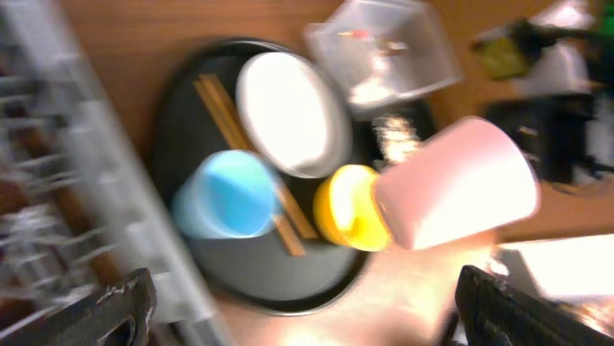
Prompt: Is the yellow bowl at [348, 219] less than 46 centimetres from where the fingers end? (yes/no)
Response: Yes.

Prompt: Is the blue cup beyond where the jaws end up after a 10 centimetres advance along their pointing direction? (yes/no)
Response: Yes.

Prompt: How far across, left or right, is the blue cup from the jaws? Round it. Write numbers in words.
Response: Left eight centimetres.

